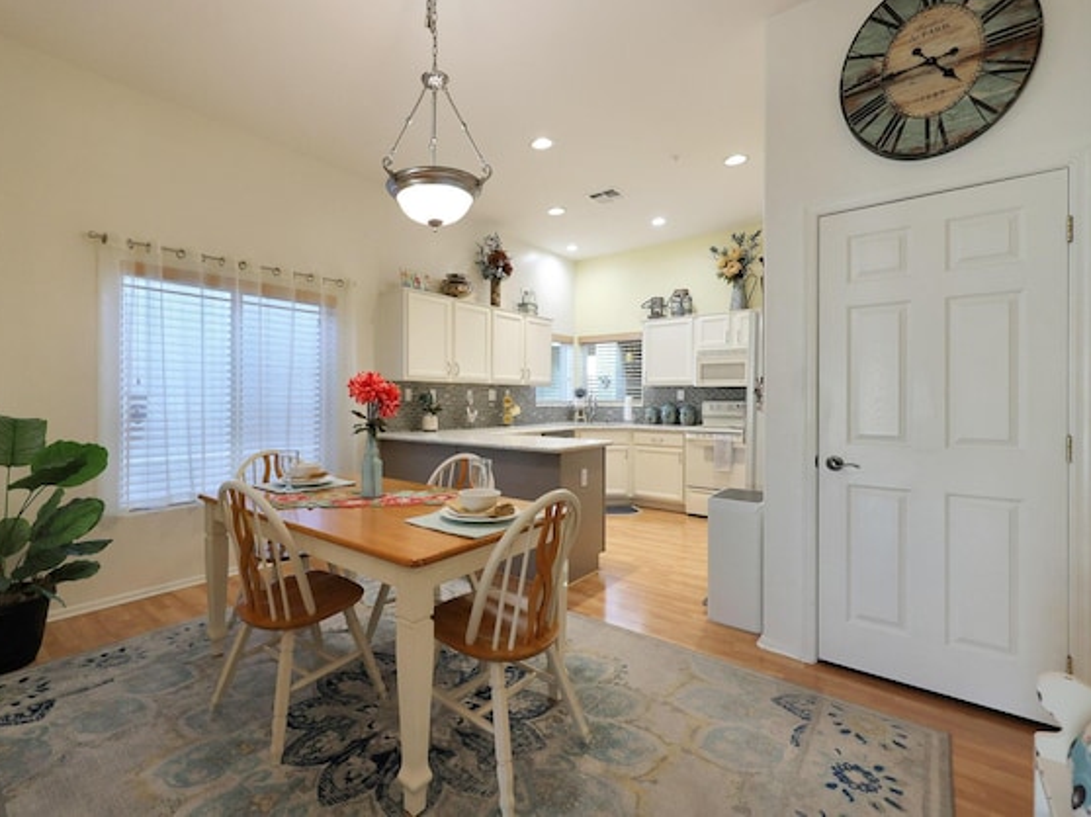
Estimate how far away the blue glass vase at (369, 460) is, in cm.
231.6
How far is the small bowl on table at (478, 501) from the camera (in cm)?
187.8
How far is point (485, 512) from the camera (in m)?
1.919
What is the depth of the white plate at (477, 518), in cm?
184.8
